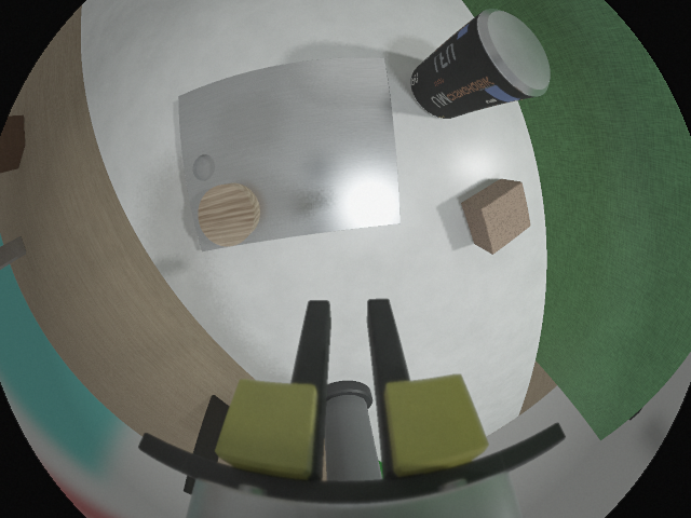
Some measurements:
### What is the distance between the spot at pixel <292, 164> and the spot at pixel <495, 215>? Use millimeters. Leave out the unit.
202

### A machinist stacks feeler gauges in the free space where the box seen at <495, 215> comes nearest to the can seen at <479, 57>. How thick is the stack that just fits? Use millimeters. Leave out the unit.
87

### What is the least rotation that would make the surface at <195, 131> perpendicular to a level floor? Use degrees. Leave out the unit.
90

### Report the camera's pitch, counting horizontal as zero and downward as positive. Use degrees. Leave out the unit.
67

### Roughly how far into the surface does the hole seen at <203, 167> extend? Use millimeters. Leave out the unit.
8

